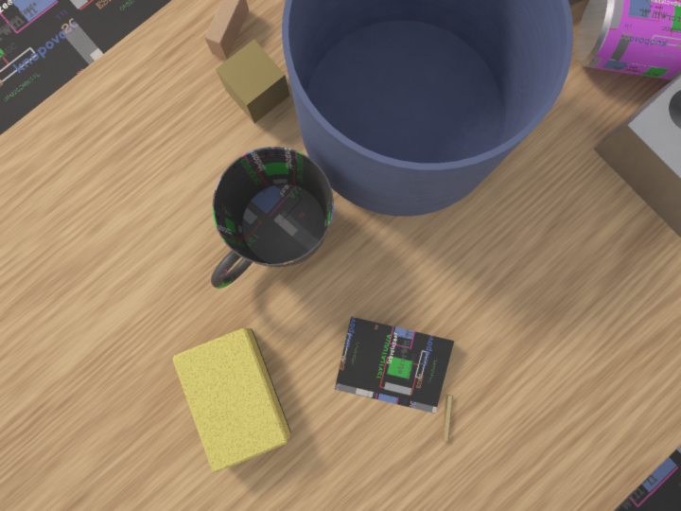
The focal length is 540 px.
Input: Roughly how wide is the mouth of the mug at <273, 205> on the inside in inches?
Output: Around 3.8 inches.
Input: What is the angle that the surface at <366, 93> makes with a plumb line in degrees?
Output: Around 90 degrees.
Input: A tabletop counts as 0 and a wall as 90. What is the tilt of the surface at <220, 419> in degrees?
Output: Around 0 degrees.
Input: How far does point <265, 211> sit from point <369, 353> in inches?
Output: Around 6.6 inches.
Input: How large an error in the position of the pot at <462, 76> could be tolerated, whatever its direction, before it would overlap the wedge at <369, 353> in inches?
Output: Around 4.1 inches.
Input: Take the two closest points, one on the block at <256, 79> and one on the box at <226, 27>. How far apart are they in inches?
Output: Around 1.0 inches.
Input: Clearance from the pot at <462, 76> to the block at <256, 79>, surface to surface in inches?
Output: Around 0.5 inches.
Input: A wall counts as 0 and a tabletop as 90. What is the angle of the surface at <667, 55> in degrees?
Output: Around 32 degrees.
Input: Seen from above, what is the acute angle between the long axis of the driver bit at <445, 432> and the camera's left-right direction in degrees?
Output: Around 83 degrees.
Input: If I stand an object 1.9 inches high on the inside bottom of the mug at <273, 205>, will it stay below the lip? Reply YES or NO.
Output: YES.
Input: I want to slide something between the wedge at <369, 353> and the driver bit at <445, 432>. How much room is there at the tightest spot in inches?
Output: Around 0.2 inches.
